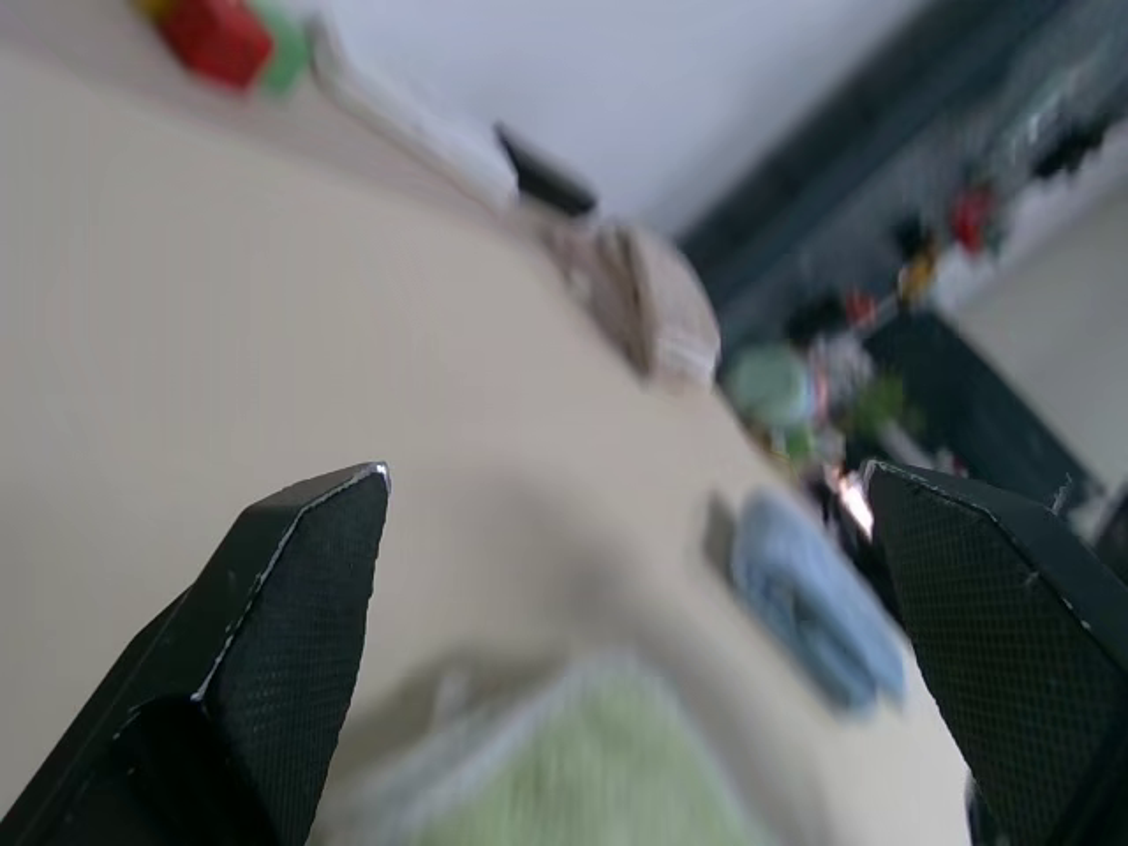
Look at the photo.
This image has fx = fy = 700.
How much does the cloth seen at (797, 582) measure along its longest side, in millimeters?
155 millimeters.
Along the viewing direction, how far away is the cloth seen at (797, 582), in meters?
0.48 meters.
